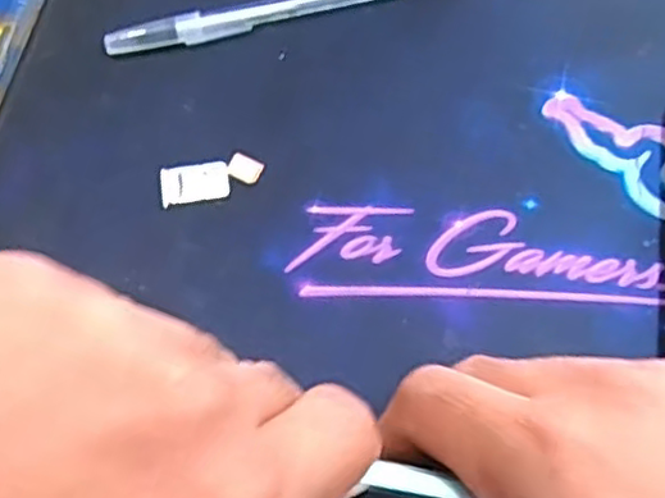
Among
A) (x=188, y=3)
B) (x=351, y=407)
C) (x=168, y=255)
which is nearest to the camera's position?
(x=351, y=407)

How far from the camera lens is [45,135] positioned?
31.4cm

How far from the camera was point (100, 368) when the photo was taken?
13.0cm

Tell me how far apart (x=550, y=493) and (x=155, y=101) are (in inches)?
8.52

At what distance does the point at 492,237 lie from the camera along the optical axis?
0.994ft

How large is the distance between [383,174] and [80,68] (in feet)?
0.432

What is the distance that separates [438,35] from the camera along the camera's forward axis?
0.327 metres

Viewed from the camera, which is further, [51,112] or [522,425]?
[51,112]

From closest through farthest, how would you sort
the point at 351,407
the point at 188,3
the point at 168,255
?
1. the point at 351,407
2. the point at 168,255
3. the point at 188,3

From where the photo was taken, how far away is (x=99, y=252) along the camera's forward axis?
0.981 ft

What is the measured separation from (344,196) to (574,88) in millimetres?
102

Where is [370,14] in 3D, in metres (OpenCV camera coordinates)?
(0.016, -0.097, 0.330)

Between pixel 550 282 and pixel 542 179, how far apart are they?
0.133 feet

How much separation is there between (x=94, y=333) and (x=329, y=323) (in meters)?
0.163

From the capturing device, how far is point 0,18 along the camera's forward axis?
0.332 metres

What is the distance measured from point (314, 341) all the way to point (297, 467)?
0.148 metres

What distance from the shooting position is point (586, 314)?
11.44 inches

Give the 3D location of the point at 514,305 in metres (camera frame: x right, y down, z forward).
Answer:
(0.066, 0.020, 0.294)

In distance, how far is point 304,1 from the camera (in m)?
0.331

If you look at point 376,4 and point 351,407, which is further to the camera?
point 376,4

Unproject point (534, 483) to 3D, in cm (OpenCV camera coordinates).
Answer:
(4.4, 5.1, 17.8)

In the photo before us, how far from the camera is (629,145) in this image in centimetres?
31.3
